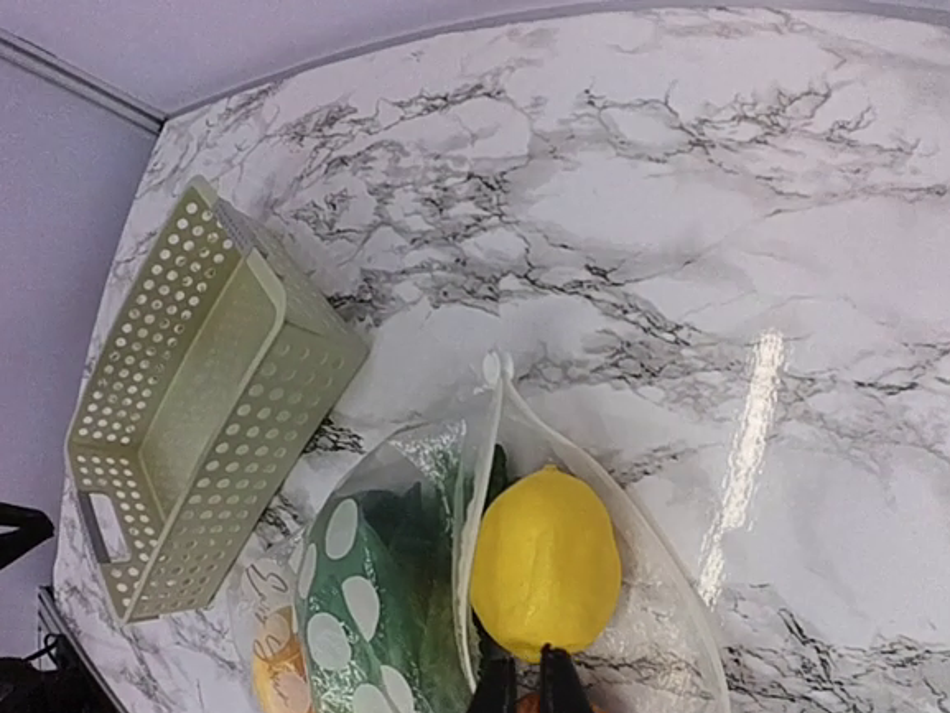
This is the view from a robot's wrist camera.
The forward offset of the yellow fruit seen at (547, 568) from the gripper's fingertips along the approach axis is 104mm.
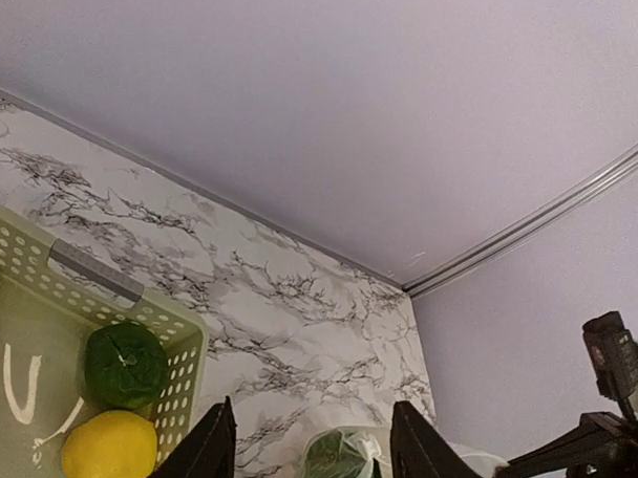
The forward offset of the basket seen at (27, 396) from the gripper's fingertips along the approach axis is 66mm.
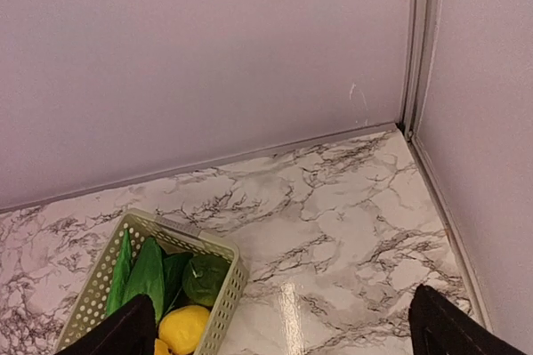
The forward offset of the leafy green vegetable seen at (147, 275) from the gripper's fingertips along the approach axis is 199mm.
